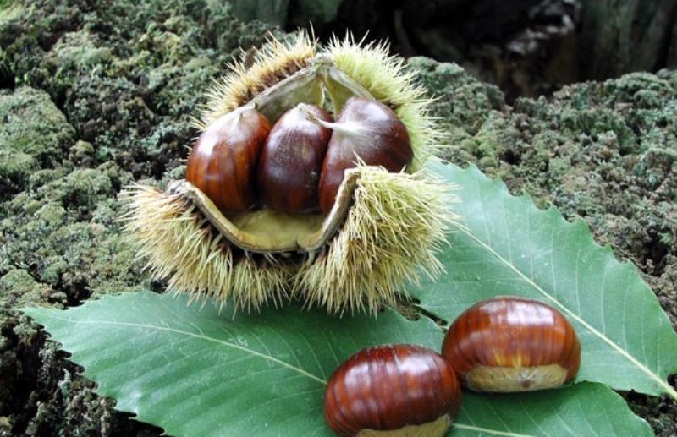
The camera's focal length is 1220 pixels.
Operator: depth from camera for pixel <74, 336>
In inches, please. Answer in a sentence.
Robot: The camera is 11.3 inches from pixel <74, 336>.
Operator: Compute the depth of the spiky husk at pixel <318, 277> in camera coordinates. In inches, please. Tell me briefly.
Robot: Approximately 11.4 inches.
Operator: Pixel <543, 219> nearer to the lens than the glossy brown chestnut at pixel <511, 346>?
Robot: no
